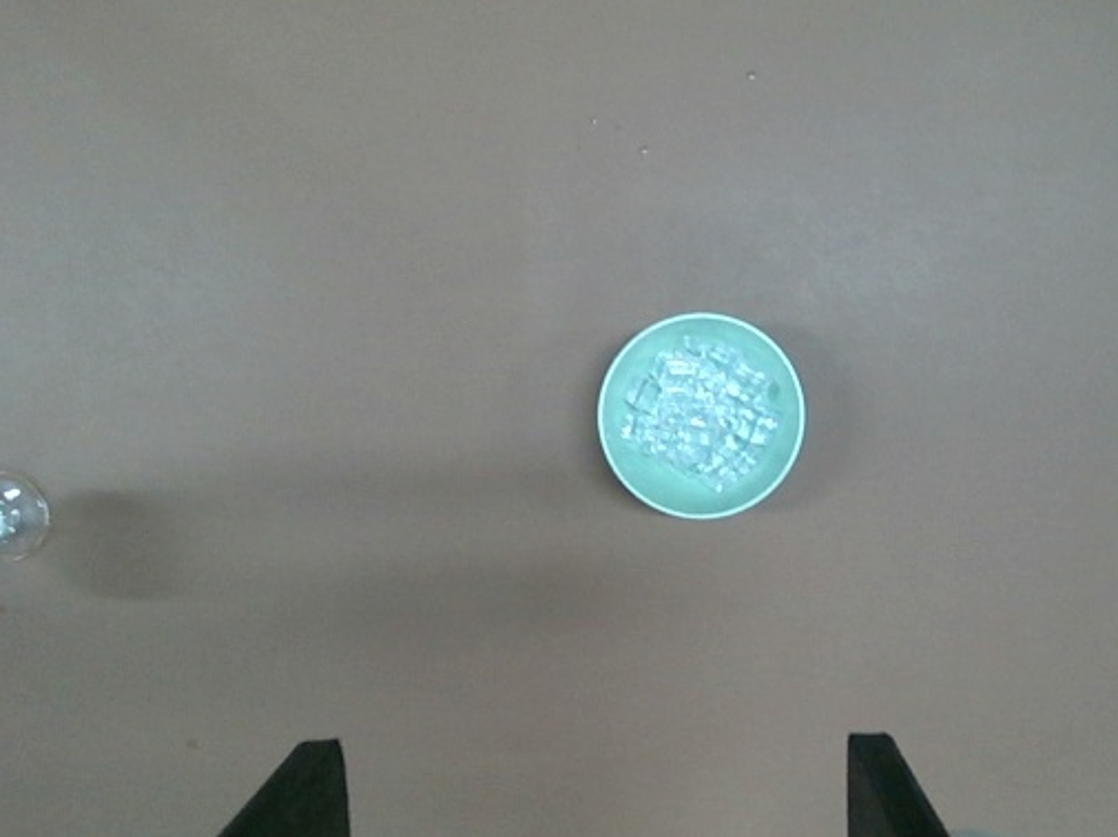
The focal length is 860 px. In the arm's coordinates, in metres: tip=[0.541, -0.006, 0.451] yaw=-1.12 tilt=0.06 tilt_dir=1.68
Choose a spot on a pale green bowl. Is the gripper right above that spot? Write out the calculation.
Pale green bowl: at (676, 492)
Going straight down, the gripper lands at: (665, 464)
Error right in the picture ≈ 0.008 m
Error up in the picture ≈ -0.018 m
Picture right, in the arm's axes = (cos(yaw), sin(yaw)) = (cos(-1.12), sin(-1.12)) = (0.436, -0.900)
Picture up, in the arm's axes = (-sin(yaw), cos(yaw)) = (0.900, 0.436)
Move = error right × picture right + error up × picture up = 0.008 × (0.436, -0.900) + (-0.018) × (0.900, 0.436) = (-0.013, -0.015) m
Target = tip + move = (0.541, -0.006) + (-0.013, -0.015) = (0.528, -0.021) m
Distance to move = √((-0.013)² + (-0.015)²) = 0.01985 m
Lined up (within 0.02 m)? 0.01985 < 0.02, so yes
